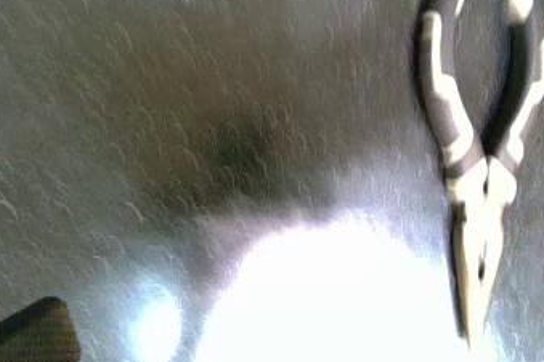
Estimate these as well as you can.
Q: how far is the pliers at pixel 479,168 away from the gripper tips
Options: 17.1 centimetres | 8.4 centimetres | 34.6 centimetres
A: 17.1 centimetres
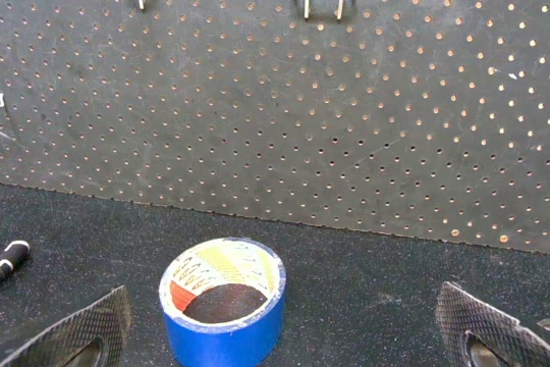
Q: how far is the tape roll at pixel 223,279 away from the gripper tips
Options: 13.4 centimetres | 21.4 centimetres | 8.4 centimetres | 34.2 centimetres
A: 21.4 centimetres
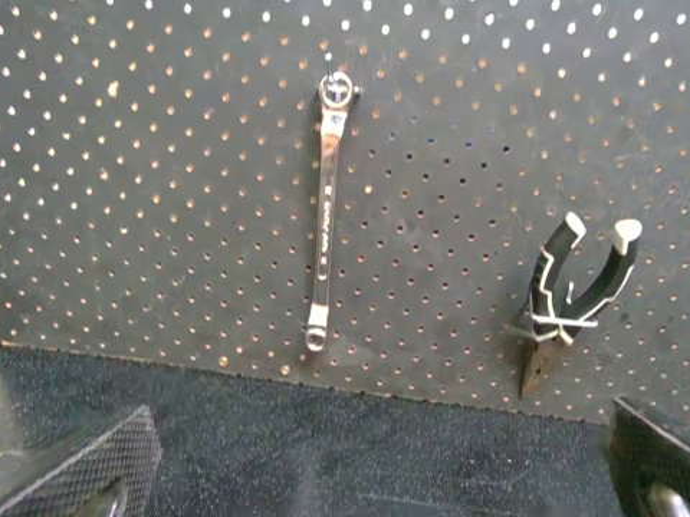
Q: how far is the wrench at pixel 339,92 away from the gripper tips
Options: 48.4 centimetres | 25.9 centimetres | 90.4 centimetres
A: 25.9 centimetres
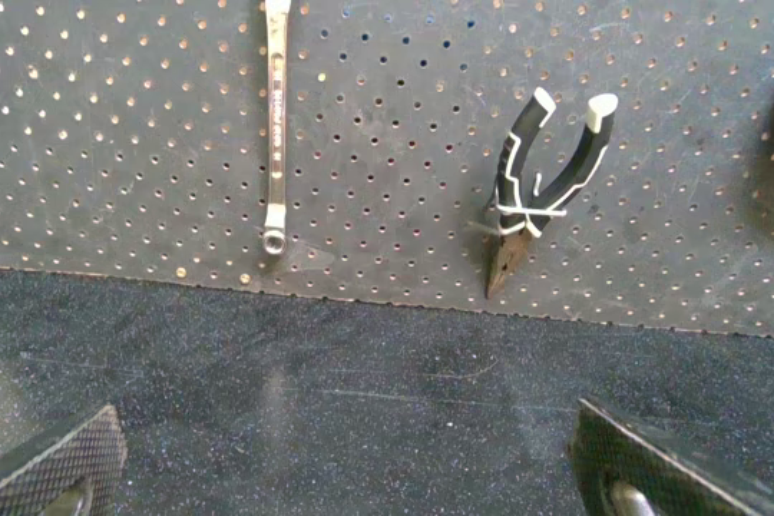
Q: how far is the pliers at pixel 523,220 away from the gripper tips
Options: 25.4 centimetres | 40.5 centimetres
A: 25.4 centimetres
